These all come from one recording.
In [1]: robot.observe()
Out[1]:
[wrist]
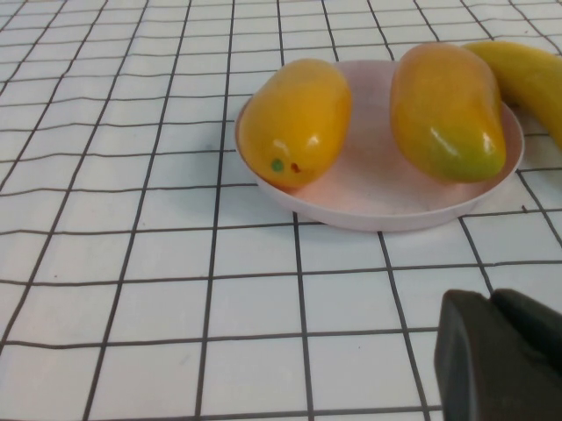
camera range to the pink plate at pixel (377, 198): 33 centimetres
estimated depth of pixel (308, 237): 31 centimetres
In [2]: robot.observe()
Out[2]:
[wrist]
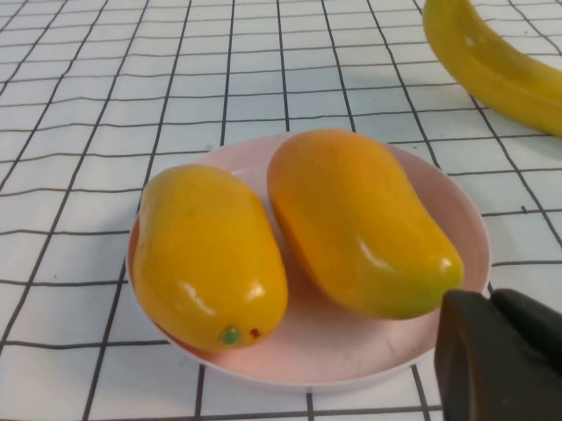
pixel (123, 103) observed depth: 43 centimetres
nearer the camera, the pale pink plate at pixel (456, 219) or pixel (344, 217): pixel (344, 217)
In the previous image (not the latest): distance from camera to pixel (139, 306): 27 centimetres
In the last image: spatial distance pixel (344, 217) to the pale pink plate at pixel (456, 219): 9 centimetres
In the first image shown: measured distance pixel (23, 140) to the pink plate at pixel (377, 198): 26 centimetres
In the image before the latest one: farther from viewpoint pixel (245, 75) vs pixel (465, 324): pixel (245, 75)
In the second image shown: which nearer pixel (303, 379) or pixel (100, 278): pixel (303, 379)
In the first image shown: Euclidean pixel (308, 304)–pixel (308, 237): 5 centimetres
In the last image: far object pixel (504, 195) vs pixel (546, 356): pixel (504, 195)
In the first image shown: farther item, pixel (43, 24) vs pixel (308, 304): pixel (43, 24)
